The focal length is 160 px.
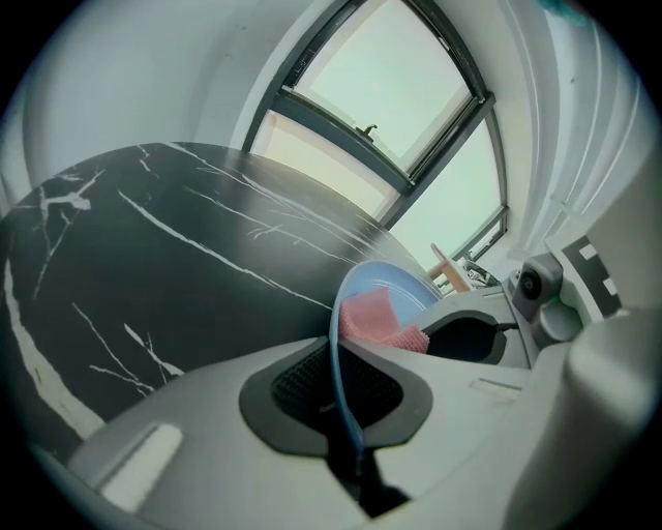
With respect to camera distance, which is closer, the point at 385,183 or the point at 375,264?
the point at 375,264

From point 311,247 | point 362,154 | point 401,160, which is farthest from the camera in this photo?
point 401,160

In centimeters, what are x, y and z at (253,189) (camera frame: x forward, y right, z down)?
(21.4, -11.7, -11.0)

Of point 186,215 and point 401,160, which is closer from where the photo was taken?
point 186,215

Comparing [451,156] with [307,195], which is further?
[451,156]

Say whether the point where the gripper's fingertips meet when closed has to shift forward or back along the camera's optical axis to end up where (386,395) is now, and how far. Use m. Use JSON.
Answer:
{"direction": "back", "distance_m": 0.049}

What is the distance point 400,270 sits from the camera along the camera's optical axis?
0.201 metres

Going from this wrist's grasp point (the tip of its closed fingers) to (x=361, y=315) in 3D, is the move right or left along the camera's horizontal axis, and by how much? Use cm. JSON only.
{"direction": "right", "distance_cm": 2.0}

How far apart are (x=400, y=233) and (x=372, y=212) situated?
1.210ft

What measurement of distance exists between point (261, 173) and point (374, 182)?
0.755m

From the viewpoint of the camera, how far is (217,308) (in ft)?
0.290

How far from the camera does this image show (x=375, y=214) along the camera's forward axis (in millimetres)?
1031

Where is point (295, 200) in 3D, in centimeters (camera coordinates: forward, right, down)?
(26.4, -6.2, -10.9)

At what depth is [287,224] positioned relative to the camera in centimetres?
19.9

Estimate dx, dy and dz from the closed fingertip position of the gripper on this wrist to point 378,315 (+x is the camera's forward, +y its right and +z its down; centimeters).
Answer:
(2.9, 3.7, -0.3)

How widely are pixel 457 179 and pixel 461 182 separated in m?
0.086

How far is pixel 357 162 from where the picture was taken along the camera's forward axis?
727 millimetres

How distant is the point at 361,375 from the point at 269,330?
67mm

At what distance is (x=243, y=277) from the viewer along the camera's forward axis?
115 millimetres

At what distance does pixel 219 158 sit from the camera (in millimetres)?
227

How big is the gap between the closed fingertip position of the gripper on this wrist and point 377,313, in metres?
0.047

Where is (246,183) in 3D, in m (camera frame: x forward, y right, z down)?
(0.215, -0.131, -0.122)

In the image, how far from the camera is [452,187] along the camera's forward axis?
3.234 feet

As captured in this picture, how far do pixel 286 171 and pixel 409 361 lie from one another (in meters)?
0.433

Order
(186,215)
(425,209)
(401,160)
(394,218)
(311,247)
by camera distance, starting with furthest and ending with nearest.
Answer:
(425,209)
(394,218)
(401,160)
(311,247)
(186,215)

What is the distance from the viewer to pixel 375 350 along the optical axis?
84mm

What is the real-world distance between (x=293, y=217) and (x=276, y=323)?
157 millimetres
